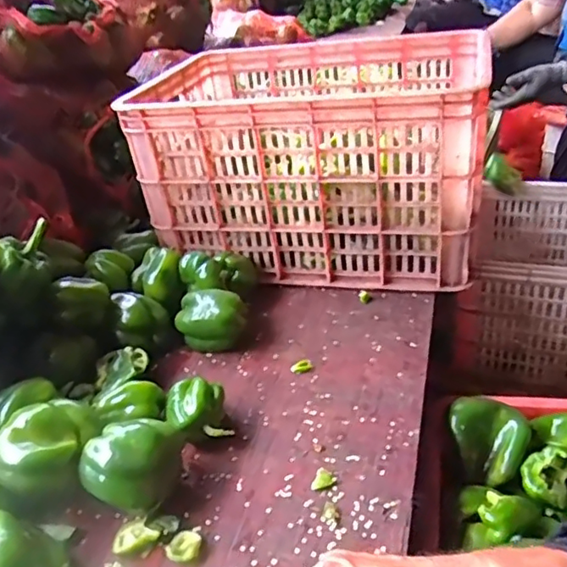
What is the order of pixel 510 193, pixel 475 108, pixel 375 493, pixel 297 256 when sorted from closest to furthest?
1. pixel 375 493
2. pixel 475 108
3. pixel 297 256
4. pixel 510 193

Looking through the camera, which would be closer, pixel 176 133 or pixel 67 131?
pixel 176 133

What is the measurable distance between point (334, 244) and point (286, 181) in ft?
0.370

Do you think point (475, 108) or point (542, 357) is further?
point (542, 357)

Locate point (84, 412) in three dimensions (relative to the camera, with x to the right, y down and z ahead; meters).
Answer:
(-0.203, 0.132, 0.586)

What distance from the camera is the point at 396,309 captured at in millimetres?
799

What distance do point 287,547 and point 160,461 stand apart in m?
0.146

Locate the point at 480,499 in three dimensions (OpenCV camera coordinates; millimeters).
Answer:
(207, 227, 590)

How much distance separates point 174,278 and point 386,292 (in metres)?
0.304

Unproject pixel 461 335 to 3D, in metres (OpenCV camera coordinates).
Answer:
(0.338, 0.099, 1.080)

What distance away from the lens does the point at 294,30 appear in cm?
172.5

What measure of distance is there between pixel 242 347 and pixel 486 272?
47.3cm

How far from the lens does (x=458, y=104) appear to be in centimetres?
67.0

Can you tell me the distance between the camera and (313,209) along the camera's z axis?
81.0 centimetres

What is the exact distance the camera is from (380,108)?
0.693 metres

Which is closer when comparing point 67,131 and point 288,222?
point 288,222

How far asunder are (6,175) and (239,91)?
1.547ft

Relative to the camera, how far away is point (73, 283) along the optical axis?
28.99 inches

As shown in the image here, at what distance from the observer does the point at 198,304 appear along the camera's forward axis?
0.753 m

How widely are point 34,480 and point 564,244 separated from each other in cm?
113.0

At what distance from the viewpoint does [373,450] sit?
59.9 centimetres

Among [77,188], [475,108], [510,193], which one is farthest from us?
[510,193]

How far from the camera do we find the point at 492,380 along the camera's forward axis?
3.635ft
